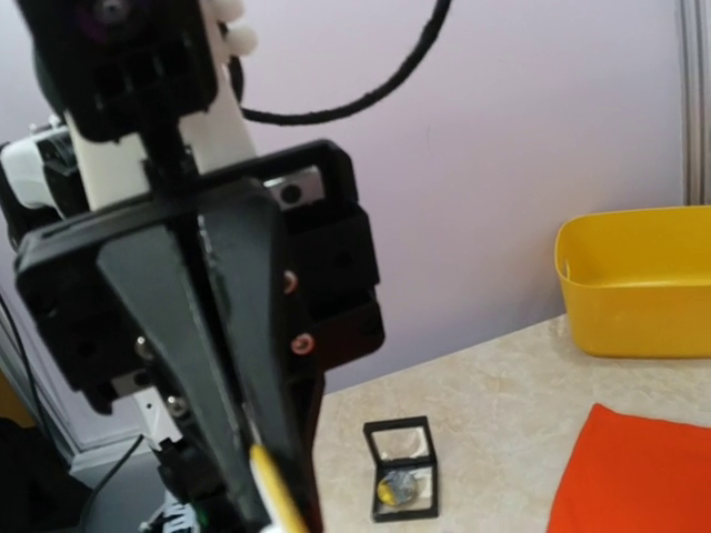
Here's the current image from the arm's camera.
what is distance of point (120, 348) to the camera Approximately 155 millimeters.
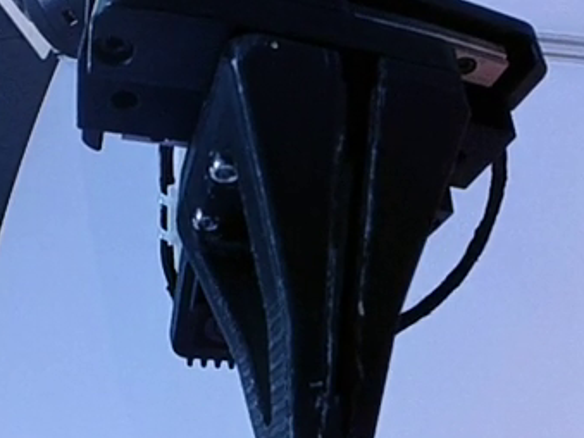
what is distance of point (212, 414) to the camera Approximately 708 millimeters.
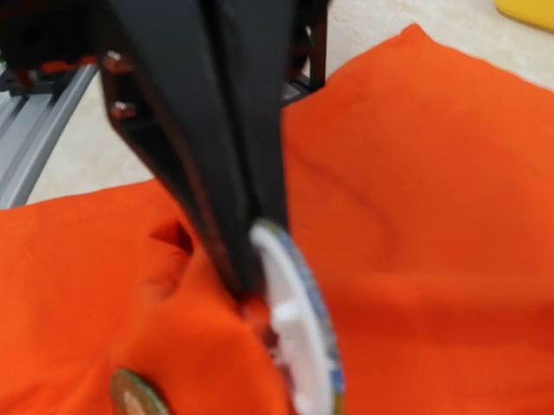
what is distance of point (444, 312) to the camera Approximately 189 millimeters.
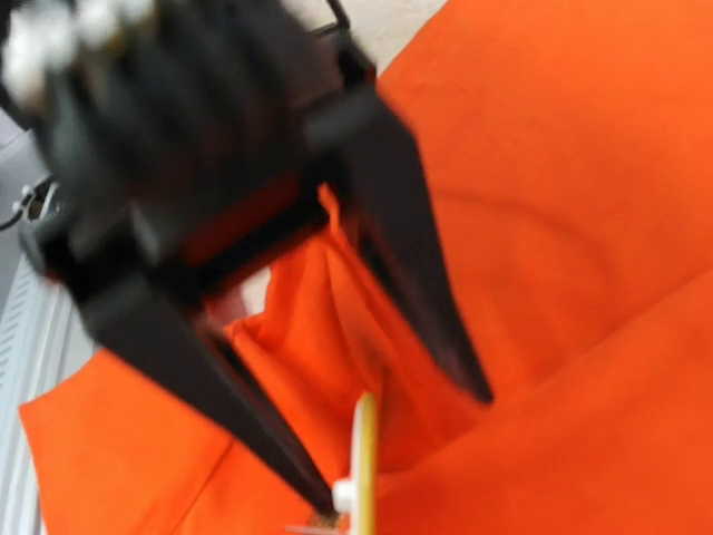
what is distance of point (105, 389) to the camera Approximately 291 millimeters.
